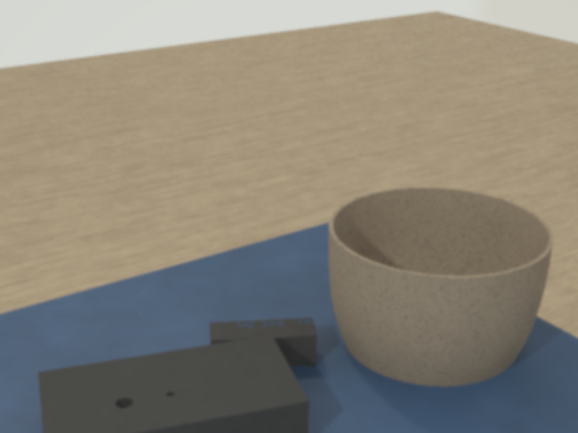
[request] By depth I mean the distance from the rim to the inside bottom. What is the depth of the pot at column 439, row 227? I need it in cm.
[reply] around 8.1 centimetres
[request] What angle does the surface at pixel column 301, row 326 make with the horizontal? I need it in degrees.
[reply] around 0 deg
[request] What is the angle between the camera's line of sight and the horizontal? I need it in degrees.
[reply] around 23 deg
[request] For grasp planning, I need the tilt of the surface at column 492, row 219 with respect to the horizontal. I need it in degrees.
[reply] around 89 deg
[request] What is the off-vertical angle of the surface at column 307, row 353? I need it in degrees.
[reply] around 0 deg
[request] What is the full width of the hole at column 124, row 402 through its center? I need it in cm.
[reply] around 1.0 centimetres
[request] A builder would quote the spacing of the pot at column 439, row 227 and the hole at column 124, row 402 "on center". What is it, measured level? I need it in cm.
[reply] around 23.7 centimetres
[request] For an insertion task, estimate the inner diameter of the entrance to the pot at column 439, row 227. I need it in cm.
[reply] around 14.7 centimetres
